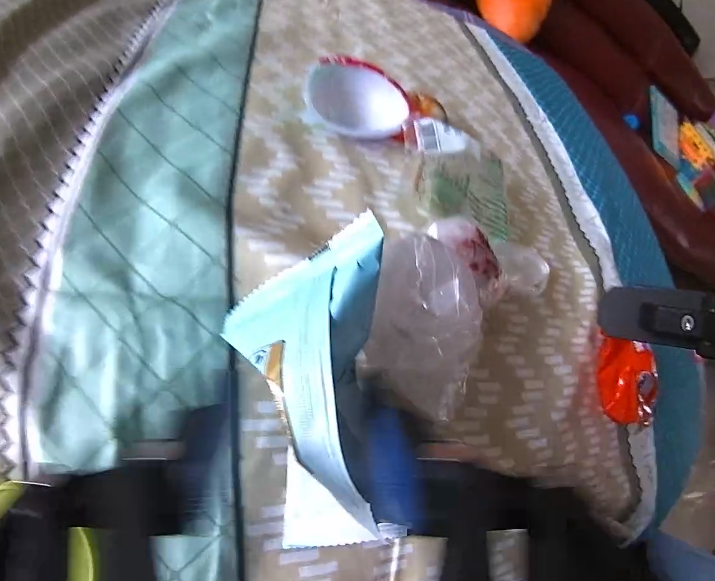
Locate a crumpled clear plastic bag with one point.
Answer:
(425, 329)

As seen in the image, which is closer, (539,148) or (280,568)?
(280,568)

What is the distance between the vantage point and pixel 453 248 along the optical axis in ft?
0.526

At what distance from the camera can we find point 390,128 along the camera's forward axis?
23.2 cm

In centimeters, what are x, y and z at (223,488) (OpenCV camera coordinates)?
(-4.7, 7.4, 12.1)

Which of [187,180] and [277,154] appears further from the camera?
[277,154]

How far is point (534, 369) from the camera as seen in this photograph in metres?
0.207

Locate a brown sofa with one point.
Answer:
(606, 53)

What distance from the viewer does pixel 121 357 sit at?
122 millimetres

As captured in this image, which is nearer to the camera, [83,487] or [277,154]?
[83,487]

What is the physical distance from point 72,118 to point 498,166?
0.856ft

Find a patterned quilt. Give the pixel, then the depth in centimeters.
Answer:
(119,192), 15.6 centimeters

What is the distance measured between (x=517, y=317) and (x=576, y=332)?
6.3cm

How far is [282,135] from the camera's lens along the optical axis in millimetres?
209

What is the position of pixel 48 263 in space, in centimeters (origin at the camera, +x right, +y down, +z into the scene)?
(-13.4, -1.2, 12.8)

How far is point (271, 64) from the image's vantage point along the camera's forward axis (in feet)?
0.780

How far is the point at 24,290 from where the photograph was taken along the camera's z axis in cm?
11.8

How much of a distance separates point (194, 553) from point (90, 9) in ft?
1.310

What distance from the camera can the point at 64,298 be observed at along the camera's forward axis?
0.124 meters

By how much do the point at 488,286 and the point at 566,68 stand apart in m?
1.118

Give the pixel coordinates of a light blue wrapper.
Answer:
[307,354]
